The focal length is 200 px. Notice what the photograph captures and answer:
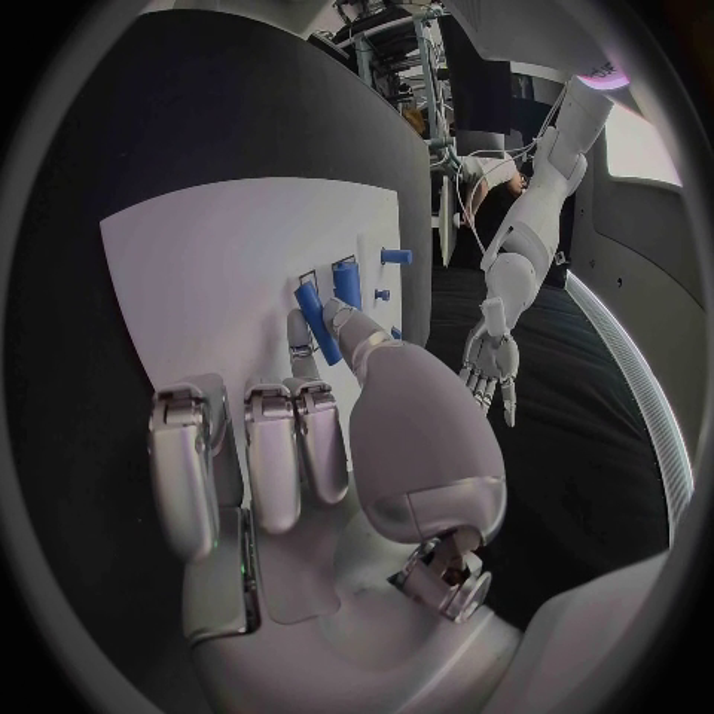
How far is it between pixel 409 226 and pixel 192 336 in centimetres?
44.7

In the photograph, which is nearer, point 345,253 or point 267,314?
point 267,314

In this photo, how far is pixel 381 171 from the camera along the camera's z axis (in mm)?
263

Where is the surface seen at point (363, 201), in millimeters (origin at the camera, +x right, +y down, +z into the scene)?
(15, -159, 226)

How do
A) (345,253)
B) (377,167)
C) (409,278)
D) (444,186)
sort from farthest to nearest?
1. (444,186)
2. (409,278)
3. (377,167)
4. (345,253)

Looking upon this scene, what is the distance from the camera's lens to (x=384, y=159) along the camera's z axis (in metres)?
0.265

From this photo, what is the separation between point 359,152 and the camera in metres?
0.206

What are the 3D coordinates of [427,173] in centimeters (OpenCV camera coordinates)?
(24.2, -46.9, 50.8)

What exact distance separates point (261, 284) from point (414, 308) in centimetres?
45.4

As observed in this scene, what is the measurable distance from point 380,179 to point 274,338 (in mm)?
260

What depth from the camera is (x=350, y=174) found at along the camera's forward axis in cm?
19.9

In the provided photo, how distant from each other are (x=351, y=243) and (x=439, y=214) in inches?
60.59

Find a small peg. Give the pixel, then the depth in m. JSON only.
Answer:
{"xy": [393, 258], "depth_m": 0.265}

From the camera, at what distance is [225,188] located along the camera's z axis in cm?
9.4

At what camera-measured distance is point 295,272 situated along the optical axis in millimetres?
156

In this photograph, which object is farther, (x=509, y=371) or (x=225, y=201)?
(x=509, y=371)

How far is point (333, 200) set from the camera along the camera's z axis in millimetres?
181

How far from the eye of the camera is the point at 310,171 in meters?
0.150
